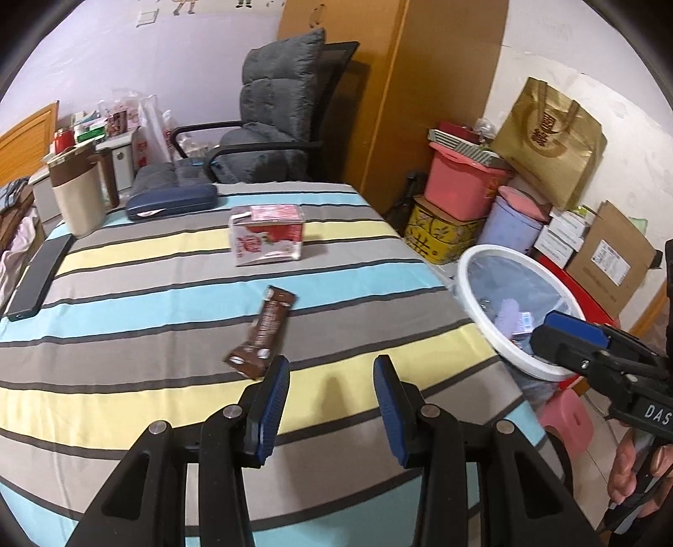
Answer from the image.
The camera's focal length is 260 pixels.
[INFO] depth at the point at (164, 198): 11.7 in
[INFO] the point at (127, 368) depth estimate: 5.7 in
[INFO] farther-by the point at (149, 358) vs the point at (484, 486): 4.2 in
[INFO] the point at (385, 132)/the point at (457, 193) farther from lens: the point at (457, 193)
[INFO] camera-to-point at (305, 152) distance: 21.2 in
